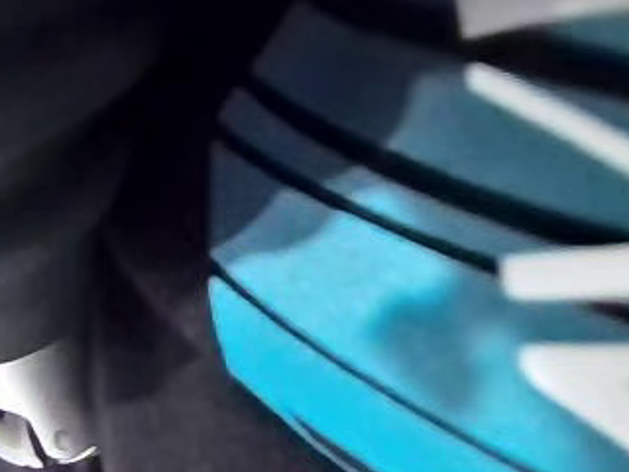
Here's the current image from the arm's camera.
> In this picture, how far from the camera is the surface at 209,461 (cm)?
7.6 cm
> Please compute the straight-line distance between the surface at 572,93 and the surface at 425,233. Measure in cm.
1.8 cm
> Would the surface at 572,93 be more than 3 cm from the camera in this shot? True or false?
True
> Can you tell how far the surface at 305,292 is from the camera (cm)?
7.1 cm
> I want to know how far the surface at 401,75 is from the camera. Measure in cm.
6.5 cm
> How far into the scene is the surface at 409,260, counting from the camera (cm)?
6.4 cm
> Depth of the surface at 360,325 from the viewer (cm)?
6.7 cm
